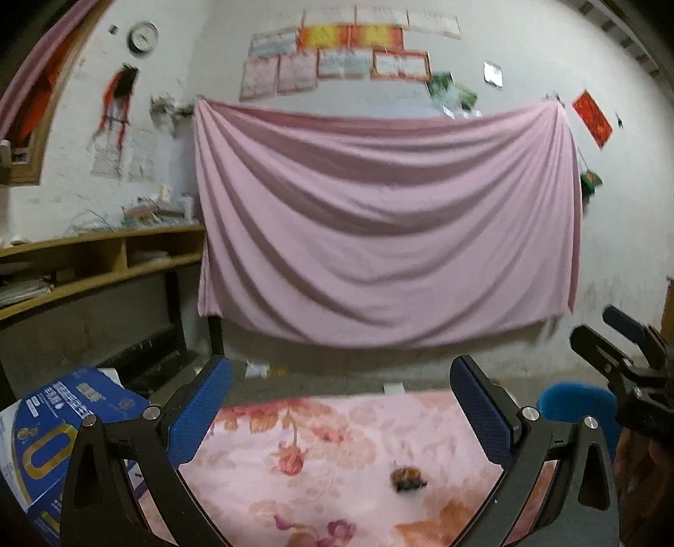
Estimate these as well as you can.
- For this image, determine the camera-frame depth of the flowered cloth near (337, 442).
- 24 centimeters.
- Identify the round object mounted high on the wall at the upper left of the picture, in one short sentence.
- It is a round wall clock.
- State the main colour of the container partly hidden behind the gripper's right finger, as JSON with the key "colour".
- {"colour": "blue"}
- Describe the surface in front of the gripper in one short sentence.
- It is a flat surface covered with a pale pink, floral-patterned cloth.
